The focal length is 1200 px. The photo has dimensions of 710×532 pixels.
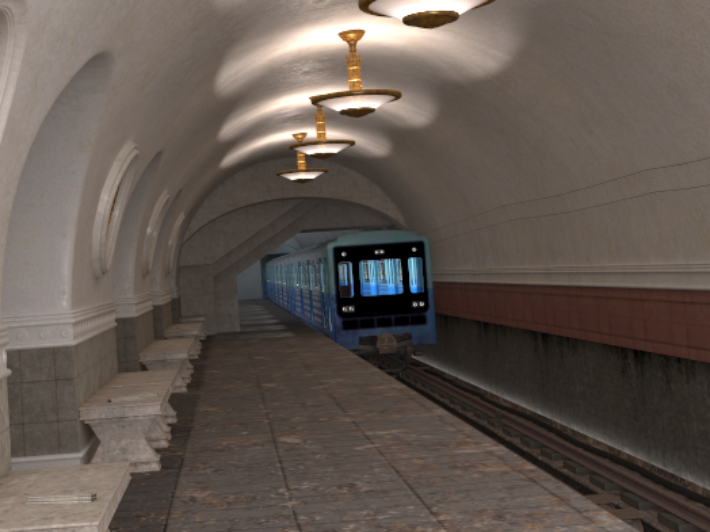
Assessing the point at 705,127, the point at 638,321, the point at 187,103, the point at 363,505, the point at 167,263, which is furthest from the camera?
the point at 167,263

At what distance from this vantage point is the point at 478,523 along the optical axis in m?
6.57

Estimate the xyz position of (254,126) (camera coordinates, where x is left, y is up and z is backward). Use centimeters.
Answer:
(166, 229, -1959)

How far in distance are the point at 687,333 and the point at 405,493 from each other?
5345mm

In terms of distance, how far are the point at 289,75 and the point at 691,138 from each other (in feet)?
20.2

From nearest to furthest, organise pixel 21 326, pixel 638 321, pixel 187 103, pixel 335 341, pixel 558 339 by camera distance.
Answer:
pixel 21 326, pixel 187 103, pixel 638 321, pixel 558 339, pixel 335 341

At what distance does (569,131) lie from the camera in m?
13.6

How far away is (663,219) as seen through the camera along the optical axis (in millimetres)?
12158

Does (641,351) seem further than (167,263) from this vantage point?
No

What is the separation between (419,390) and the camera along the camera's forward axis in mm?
23783

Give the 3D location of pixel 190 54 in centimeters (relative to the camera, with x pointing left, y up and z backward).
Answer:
(142, 183, -1024)

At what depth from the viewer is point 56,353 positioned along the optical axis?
8785mm

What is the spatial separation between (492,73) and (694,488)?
16.5 ft

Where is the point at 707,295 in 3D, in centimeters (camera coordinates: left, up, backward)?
(-326, -27, -1136)

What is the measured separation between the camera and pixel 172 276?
26691 mm

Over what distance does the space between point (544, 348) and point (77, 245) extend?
1009 centimetres

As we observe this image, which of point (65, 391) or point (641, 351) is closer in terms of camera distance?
point (65, 391)

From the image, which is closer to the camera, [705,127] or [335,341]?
[705,127]

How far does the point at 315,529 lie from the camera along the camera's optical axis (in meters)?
6.63

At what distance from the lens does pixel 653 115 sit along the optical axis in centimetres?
1123

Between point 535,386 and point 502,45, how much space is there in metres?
7.21

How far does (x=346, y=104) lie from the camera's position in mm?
12999

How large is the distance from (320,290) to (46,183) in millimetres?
19012
